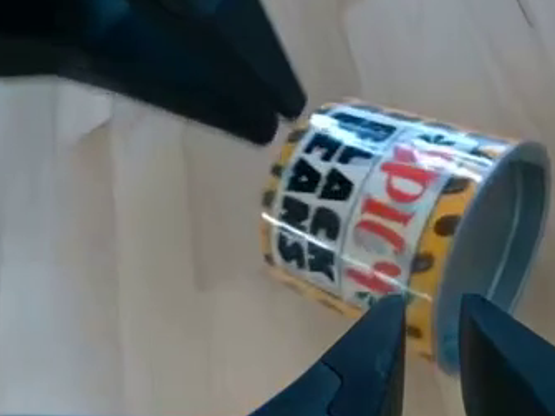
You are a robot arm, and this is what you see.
Query: If you measured straight from the surface at (103, 400) to the surface at (72, 173) with a ruler, what would you get? I need it in centimetres.
Result: ~12.8 centimetres
Query: how far the surface at (423, 176) from the surface at (207, 149)
I need it in centimetres.
Result: ~15.3 centimetres
Query: The surface at (204, 85) — depth? I need it in centimetres.
Result: ~16.4 centimetres
Query: The surface at (423, 176) and the surface at (193, 224): which of them is farther from the lens?
Result: The surface at (193, 224)
Query: How far is the surface at (207, 149) from me, looking through this camera? I need it in centimetres.
Result: ~25.9 centimetres
Query: What's the depth of the surface at (103, 400) in this frame? I need it in centimetres.
Result: ~25.4 centimetres
Query: How far into the scene is the surface at (72, 173), counting from the camera? I need it in centimetres.
Result: ~32.0 centimetres
